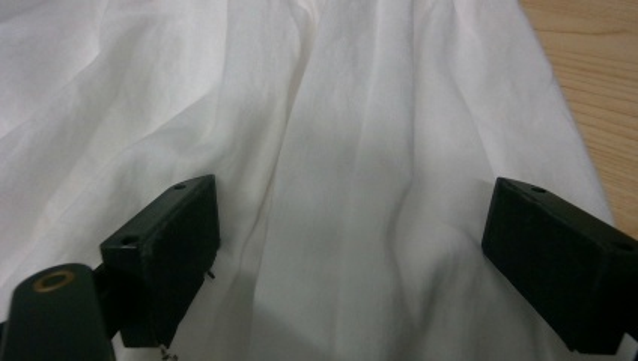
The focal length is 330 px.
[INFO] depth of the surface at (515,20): 14.2 centimetres
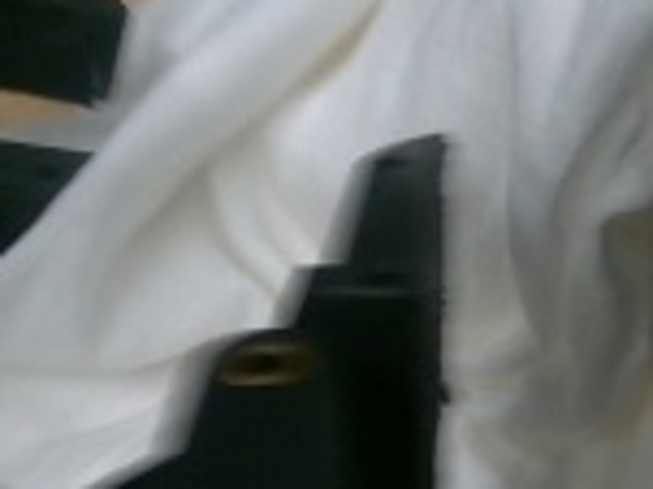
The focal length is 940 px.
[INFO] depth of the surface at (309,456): 6.1 centimetres
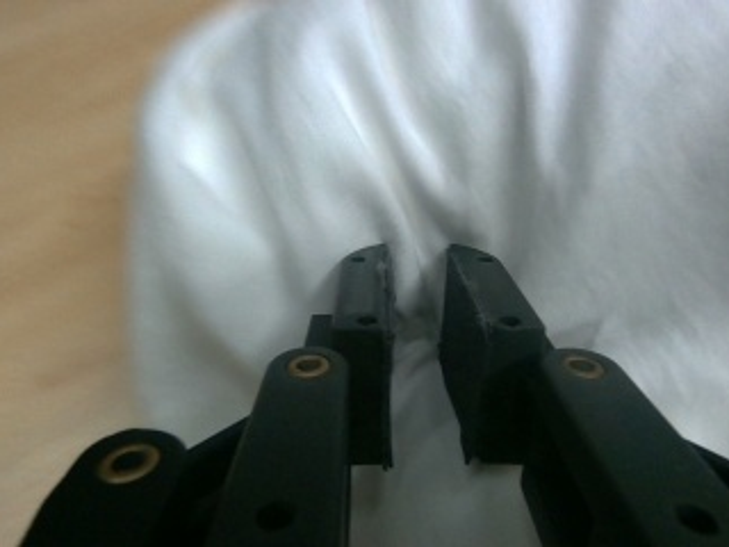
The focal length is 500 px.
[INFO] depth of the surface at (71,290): 17.0 centimetres
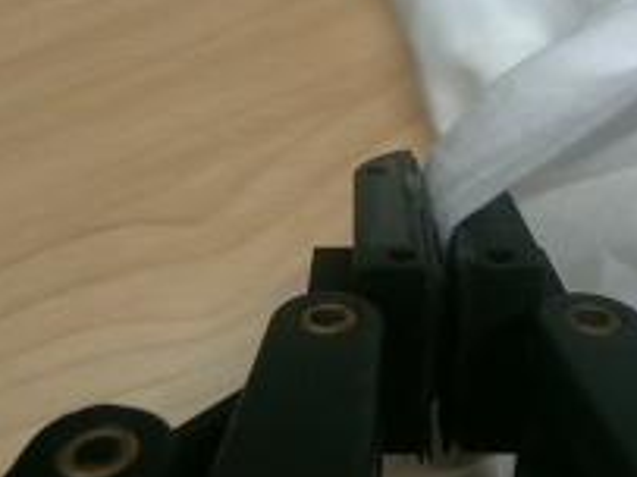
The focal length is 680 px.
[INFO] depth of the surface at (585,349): 6.9 centimetres
